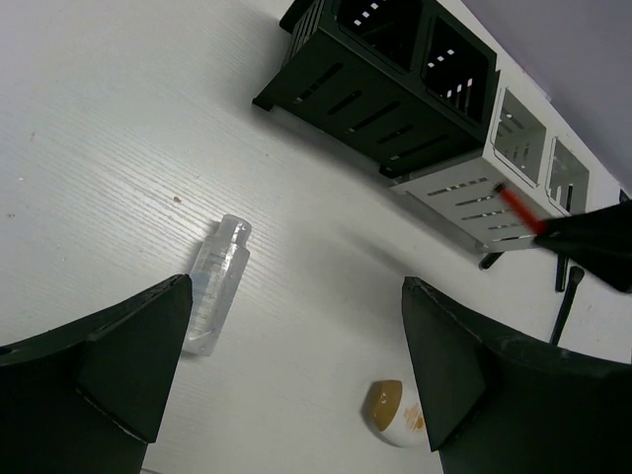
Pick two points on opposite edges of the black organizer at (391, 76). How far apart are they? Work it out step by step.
True size ≈ 23.8 cm
Edges: (282, 18), (487, 129)
Size in pixels = √((487 − 282)² + (129 − 18)²) = 233 px
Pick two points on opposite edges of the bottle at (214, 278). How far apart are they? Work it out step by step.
True size ≈ 11.5 cm
Edges: (187, 350), (237, 217)
Size in pixels = √((237 − 187)² + (350 − 217)²) = 142 px
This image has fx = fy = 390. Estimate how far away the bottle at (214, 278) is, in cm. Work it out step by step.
Distance from the camera = focal length × true size / size in pixels = 390 × 11.5 / 142 = 31.6 cm
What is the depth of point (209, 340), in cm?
30.8
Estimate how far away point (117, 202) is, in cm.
31.7
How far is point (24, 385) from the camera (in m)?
0.063
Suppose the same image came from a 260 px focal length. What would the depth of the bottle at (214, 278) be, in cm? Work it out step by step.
Distance from the camera = focal length × true size / size in pixels = 260 × 11.5 / 142 = 21.1 cm
